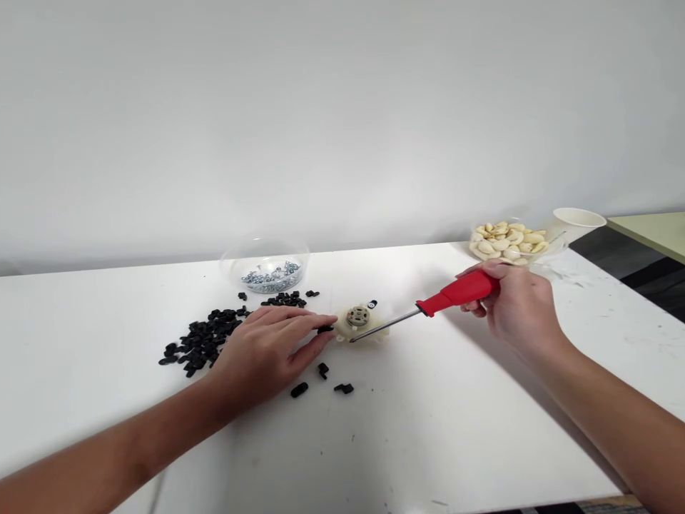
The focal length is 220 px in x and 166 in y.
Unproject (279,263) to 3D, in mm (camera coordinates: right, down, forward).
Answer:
(-117, 16, 404)

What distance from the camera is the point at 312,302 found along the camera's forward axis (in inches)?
13.58

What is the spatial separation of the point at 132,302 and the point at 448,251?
562 mm

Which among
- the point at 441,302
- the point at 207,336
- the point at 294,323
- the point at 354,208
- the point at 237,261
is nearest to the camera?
the point at 294,323

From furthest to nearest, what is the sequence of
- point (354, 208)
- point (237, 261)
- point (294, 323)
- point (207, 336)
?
point (354, 208), point (237, 261), point (207, 336), point (294, 323)

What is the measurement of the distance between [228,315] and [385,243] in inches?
14.56

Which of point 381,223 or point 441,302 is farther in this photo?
point 381,223

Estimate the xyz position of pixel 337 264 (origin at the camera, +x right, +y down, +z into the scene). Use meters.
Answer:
(-0.010, 0.018, 0.399)

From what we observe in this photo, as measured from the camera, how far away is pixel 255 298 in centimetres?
34.7

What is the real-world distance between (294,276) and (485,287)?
0.261 meters

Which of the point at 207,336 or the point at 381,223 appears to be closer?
the point at 207,336

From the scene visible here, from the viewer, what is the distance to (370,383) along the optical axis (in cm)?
26.0

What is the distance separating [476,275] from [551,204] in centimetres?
48.4

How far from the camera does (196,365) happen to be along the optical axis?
26.8cm

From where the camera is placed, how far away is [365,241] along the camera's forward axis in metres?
0.511

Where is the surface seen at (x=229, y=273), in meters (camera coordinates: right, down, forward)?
(-0.203, 0.040, 0.389)

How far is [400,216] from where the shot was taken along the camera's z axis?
1.601ft

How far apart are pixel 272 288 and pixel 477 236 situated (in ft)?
1.226

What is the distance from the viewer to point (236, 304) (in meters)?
0.335

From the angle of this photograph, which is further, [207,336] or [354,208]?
[354,208]

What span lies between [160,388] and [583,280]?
2.083ft

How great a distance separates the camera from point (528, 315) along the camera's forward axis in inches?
8.76

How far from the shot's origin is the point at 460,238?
22.47 inches
